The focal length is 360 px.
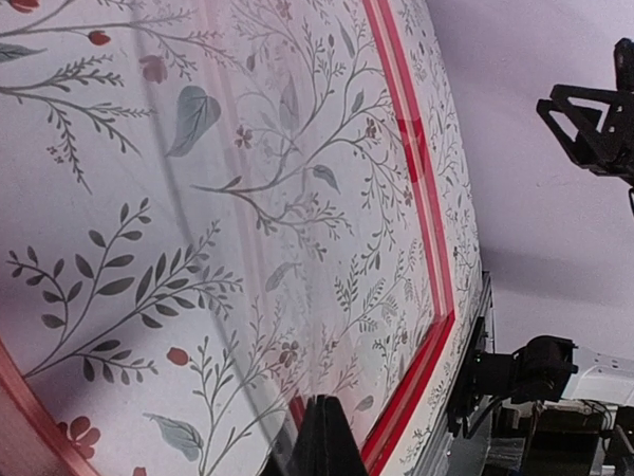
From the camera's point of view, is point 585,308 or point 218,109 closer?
point 218,109

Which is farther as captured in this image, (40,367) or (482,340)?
(482,340)

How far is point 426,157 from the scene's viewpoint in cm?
31.8

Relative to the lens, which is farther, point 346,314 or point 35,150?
point 346,314

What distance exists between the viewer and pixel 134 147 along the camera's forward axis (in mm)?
108

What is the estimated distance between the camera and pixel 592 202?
0.457 meters

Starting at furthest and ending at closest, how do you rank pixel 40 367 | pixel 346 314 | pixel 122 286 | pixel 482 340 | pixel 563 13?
pixel 482 340 > pixel 563 13 > pixel 346 314 > pixel 122 286 > pixel 40 367

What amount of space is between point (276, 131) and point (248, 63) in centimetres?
3.5

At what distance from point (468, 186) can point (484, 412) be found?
1.099 feet

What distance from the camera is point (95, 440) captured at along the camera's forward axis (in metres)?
0.088

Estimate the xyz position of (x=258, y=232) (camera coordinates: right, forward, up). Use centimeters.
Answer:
(-2.5, 15.5, 0.2)

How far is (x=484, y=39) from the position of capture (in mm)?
445

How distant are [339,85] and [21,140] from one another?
0.604 feet

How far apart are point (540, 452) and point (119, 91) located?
4.197 m

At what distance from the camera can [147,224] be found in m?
0.112

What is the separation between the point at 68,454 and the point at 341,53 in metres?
0.254

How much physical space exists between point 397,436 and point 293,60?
0.866 feet

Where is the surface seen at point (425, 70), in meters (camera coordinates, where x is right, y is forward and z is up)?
(0.125, 0.372, 0.192)

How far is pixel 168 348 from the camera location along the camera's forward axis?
116mm

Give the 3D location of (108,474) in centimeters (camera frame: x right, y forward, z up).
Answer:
(-6.9, 8.9, -8.0)

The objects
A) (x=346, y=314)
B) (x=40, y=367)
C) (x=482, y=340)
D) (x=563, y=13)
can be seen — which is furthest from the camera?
(x=482, y=340)

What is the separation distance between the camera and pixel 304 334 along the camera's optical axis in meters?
0.177

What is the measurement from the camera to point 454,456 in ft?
1.439
